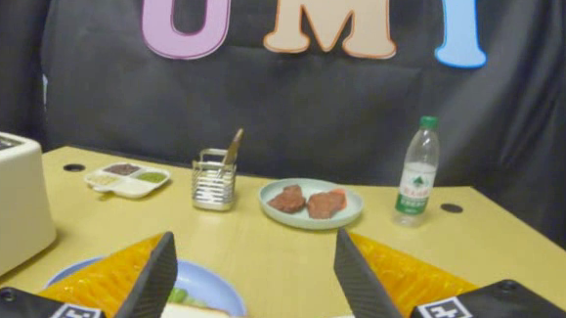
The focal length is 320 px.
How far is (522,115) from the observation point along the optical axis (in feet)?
2.559

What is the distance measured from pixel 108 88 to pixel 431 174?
0.881 metres

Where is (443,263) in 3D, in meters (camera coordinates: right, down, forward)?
(0.239, 0.187, 0.416)

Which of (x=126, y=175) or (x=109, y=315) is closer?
(x=109, y=315)

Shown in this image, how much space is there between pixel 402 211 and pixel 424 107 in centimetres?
42.8

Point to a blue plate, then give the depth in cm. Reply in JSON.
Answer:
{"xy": [212, 284], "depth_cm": 32.7}

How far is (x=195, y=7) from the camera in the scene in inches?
30.87

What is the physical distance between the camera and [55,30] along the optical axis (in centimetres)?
75.4

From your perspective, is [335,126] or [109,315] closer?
[109,315]

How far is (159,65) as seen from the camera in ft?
2.732

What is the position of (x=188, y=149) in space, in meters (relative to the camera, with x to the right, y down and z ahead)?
(-0.271, -0.028, 0.893)

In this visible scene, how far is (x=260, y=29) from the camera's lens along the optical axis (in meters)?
0.797

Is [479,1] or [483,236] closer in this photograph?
[483,236]

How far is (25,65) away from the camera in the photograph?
70.1 centimetres

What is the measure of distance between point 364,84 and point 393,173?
0.988 ft

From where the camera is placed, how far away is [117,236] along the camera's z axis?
16.82 inches

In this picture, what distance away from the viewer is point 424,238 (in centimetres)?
49.9

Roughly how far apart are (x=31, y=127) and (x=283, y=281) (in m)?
0.941
